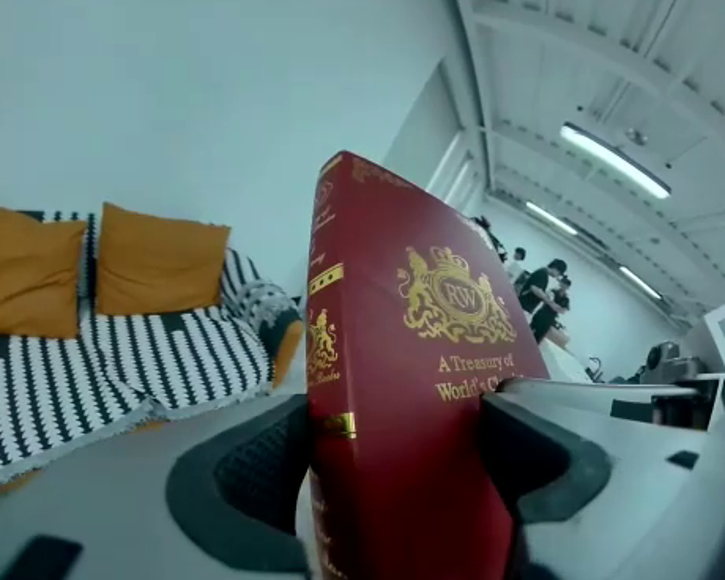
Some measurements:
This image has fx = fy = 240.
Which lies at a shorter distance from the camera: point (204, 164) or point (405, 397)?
Point (405, 397).

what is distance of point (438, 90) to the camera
1.84 m.

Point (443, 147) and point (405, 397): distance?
3.31 m.

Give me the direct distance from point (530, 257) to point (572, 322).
1.69 m.

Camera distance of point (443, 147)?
2.63 m.

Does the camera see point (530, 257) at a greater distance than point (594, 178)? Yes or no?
Yes.

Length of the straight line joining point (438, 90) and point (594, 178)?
2.16 m.

